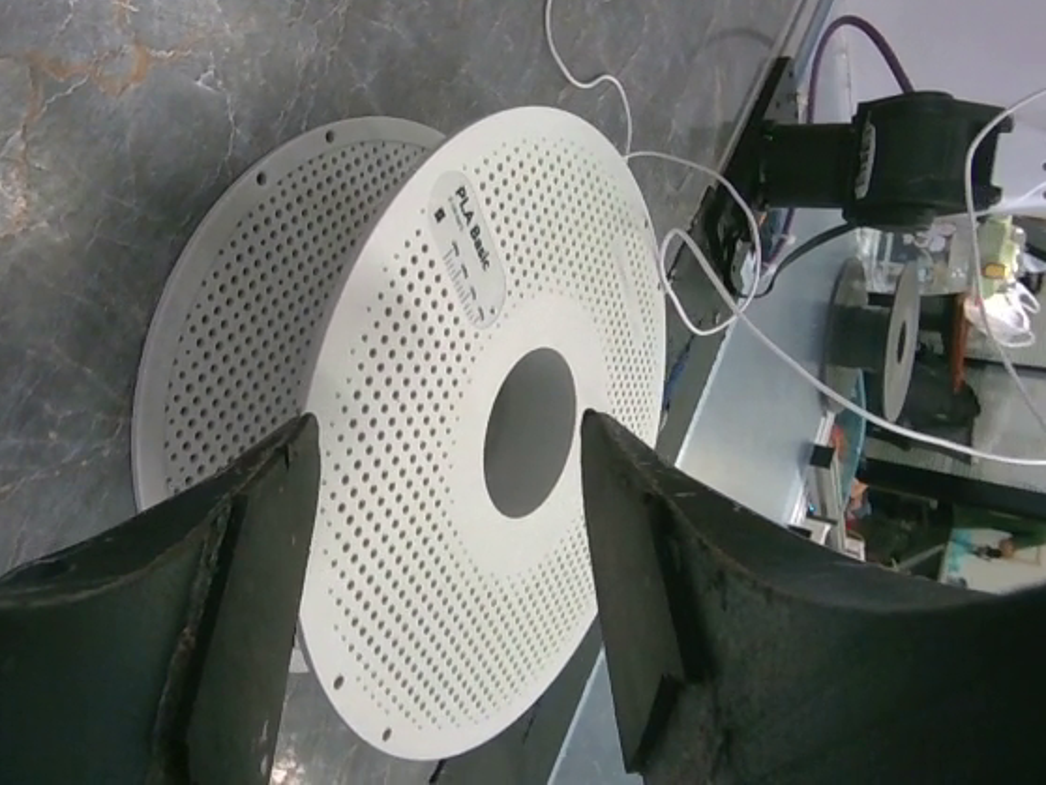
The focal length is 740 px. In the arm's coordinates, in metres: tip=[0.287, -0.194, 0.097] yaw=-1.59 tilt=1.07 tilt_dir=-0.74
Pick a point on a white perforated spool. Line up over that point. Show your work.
White perforated spool: at (443, 611)
Spot straight below the gripper: (357, 412)
Error right in the image ~ 0.032 m
Error up in the image ~ -0.063 m
Image right, in the arm's axes = (cos(yaw), sin(yaw)) = (cos(-1.59), sin(-1.59)) = (-0.019, -1.000)
Image up, in the arm's axes = (-sin(yaw), cos(yaw)) = (1.000, -0.019)
Move = error right * image right + error up * image up = 0.032 * (-0.019, -1.000) + (-0.063) * (1.000, -0.019) = (-0.064, -0.031) m
New position = tip + move = (0.287, -0.194) + (-0.064, -0.031) = (0.223, -0.225) m
Distance to move = sqrt((-0.064)**2 + (-0.031)**2) = 0.071 m
Lined up before moving (within 0.02 m)? 0.071 >= 0.02, so no
